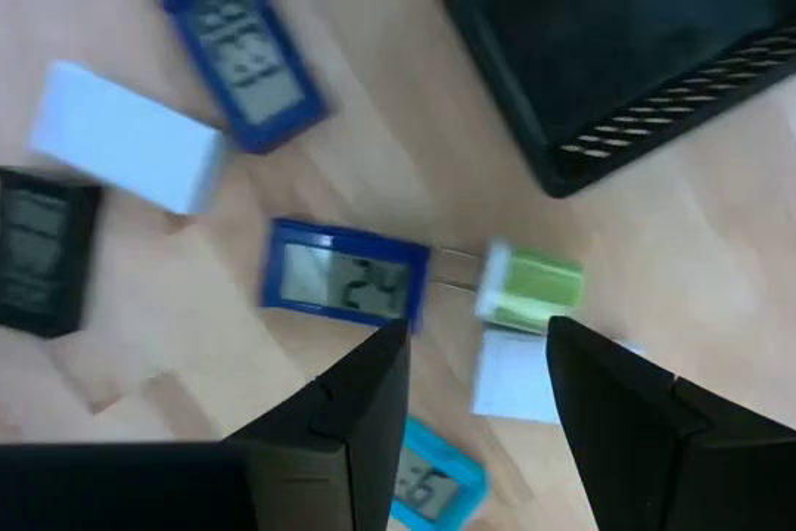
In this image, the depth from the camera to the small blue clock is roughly 18.8 cm.
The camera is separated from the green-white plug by 17.3 cm.
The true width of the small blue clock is 3.5 cm.
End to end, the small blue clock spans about 6.3 cm.
